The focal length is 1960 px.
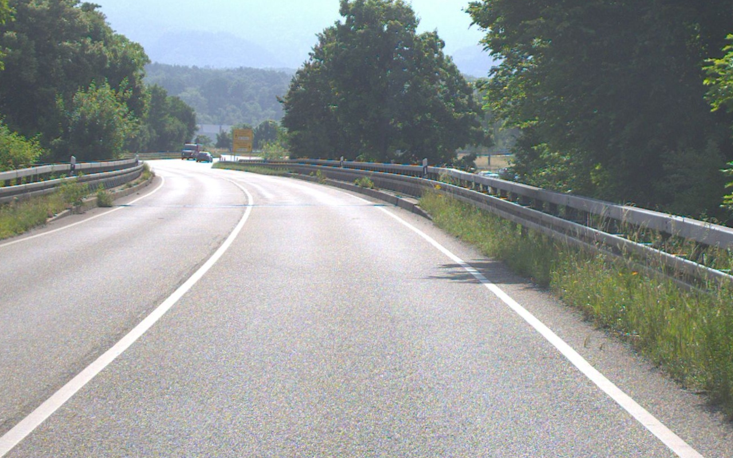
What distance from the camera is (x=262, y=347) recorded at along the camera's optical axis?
50.3 ft

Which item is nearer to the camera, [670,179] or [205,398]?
[205,398]

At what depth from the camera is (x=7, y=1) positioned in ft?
124

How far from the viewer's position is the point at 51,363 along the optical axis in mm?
14114

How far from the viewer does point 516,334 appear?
1685 cm

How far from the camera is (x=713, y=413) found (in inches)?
466

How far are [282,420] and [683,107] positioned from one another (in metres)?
17.7

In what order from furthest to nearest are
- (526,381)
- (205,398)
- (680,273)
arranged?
1. (680,273)
2. (526,381)
3. (205,398)

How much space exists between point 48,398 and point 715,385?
14.0ft

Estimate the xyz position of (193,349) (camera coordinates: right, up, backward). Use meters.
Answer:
(-1.33, -0.91, -15.11)

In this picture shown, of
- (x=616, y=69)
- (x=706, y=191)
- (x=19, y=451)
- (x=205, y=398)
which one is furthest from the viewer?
(x=616, y=69)

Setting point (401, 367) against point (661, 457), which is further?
point (401, 367)

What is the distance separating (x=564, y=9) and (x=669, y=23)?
1.52m

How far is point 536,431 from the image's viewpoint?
36.0 feet

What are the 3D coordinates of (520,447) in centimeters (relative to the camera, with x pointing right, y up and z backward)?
(82, -115, -1041)

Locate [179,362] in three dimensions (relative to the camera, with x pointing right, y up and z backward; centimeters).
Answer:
(-134, -95, -1412)

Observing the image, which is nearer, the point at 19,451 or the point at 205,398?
the point at 19,451

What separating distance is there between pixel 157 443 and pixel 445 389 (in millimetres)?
3120

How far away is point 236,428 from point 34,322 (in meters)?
6.94

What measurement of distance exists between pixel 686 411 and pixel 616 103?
57.5ft

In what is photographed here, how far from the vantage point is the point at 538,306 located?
772 inches

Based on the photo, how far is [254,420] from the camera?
11338 mm

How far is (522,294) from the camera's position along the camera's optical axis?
841 inches
